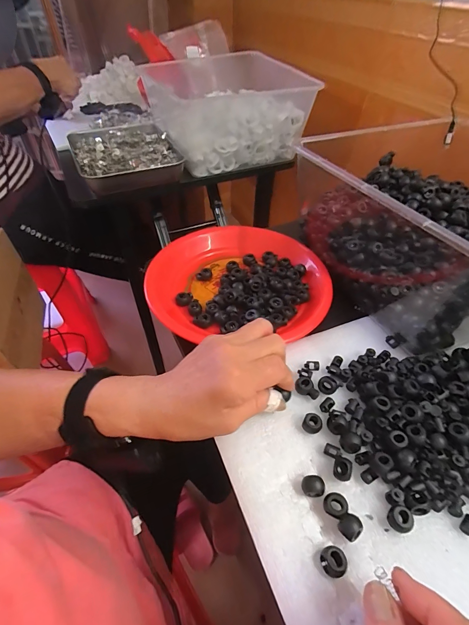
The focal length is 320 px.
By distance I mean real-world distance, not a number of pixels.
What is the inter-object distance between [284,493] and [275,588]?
0.060 metres

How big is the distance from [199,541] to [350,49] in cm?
139.6

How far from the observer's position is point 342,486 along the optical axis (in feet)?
0.839

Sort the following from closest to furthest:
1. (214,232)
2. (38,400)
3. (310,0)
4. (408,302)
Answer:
1. (38,400)
2. (408,302)
3. (214,232)
4. (310,0)

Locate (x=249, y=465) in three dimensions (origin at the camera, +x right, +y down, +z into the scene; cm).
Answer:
(1.3, 12.9, 26.4)

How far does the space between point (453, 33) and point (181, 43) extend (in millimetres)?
616

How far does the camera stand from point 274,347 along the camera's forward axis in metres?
0.266

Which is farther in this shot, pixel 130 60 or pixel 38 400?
pixel 130 60

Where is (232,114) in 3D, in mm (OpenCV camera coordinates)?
(-4, -398, 655)

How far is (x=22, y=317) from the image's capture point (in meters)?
0.651

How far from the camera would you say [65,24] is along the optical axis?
122.3 cm

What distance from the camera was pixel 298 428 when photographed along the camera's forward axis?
11.30 inches

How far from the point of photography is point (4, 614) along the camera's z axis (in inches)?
6.78

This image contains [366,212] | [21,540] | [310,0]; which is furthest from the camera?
[310,0]

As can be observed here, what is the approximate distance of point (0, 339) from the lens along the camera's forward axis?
0.546 metres

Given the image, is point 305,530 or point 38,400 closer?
point 305,530

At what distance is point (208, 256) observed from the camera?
472 millimetres

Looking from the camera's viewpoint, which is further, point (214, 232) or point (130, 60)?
point (130, 60)

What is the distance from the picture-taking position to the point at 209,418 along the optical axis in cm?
23.5

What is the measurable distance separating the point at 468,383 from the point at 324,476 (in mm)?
163

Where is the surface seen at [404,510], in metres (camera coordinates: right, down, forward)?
(0.125, 0.147, 0.233)

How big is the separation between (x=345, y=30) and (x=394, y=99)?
229 millimetres

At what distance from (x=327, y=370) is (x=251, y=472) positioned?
0.422 ft
